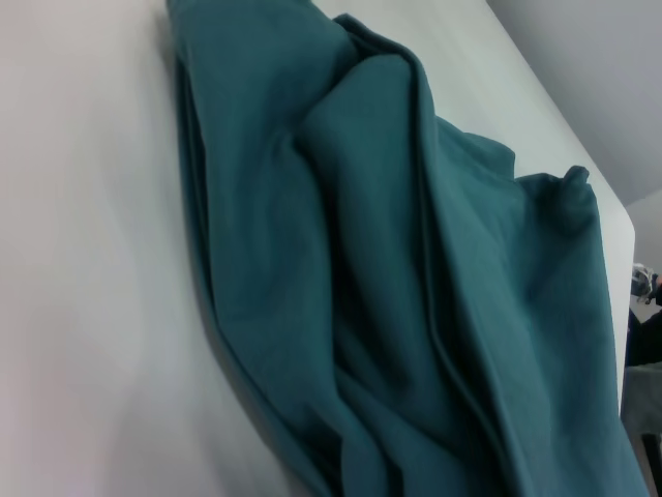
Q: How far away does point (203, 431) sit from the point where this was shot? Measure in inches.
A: About 7.1 inches from the camera.
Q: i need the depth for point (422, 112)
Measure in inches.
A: 8.8 inches.
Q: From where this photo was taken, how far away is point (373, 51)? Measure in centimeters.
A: Point (373, 51) sits about 24.8 centimeters away.
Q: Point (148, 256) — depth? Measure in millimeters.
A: 196 millimeters or so.
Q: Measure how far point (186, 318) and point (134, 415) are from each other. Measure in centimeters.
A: It's about 3.6 centimeters.
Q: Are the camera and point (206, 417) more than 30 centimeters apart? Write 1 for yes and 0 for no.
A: 0
